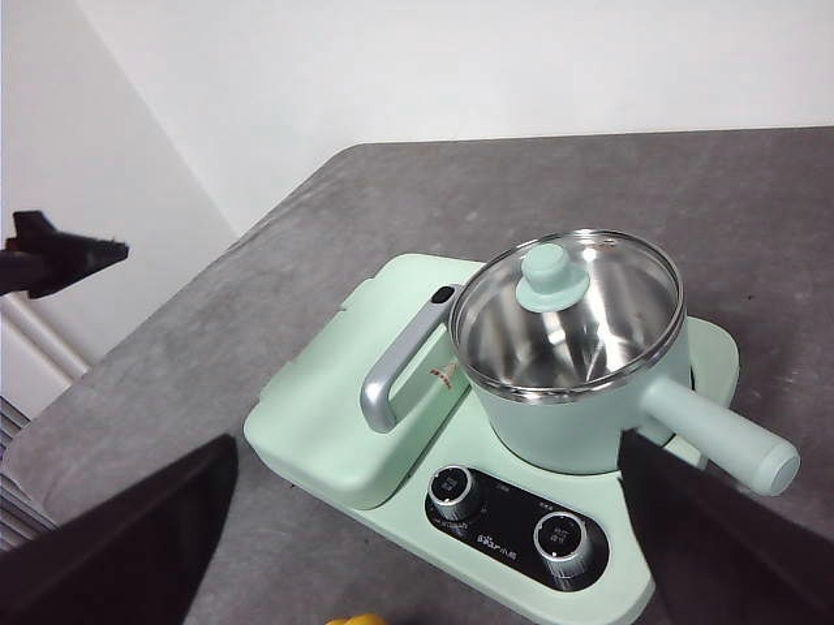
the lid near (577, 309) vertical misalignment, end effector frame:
down 6.6 centimetres
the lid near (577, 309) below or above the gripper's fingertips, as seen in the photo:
above
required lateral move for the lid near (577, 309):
right
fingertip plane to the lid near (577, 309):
25.5 centimetres
